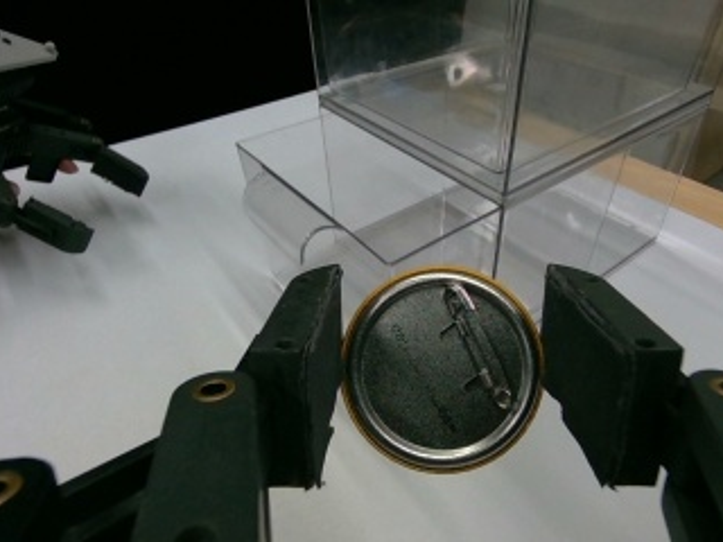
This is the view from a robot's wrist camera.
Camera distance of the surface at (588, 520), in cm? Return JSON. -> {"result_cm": 21}
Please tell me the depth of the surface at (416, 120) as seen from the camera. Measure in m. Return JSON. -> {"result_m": 0.24}
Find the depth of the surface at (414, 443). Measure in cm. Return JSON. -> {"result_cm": 9}
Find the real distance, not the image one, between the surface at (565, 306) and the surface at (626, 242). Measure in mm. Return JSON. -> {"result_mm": 276}
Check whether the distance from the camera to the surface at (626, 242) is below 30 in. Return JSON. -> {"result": true}
